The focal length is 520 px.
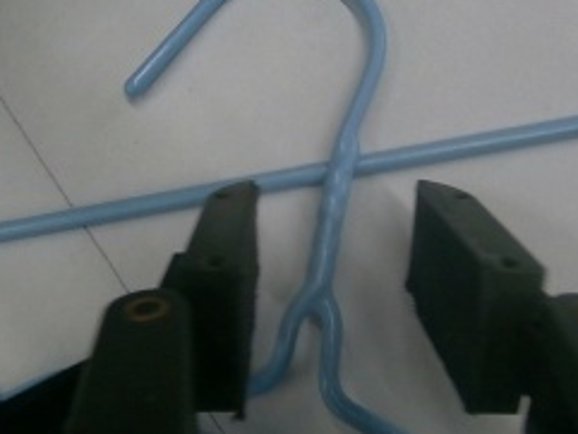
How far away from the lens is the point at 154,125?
12.5cm

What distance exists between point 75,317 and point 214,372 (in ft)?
0.192

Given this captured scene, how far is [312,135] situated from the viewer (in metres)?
0.121

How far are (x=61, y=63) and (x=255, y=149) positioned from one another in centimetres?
5.6

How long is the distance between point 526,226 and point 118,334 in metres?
0.088

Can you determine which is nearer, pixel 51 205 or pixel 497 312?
pixel 497 312

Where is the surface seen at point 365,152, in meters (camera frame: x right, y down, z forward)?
(0.018, -0.015, 0.119)

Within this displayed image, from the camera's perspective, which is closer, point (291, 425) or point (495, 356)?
point (495, 356)

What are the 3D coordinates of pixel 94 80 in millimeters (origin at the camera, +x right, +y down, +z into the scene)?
(-48, -34, 129)

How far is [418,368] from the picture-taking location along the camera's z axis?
0.110 metres

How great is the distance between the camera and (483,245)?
0.073 metres

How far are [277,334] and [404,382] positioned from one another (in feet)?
0.093

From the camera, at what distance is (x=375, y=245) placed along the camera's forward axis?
11.5 centimetres

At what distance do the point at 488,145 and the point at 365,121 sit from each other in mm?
28

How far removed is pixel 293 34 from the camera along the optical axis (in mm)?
126

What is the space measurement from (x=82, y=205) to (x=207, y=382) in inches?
2.62

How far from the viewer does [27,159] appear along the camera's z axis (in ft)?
0.415

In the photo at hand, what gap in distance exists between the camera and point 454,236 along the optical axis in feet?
0.255

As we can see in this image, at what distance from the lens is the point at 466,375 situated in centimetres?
7.5

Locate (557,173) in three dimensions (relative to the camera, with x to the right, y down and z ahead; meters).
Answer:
(0.059, -0.009, 0.114)
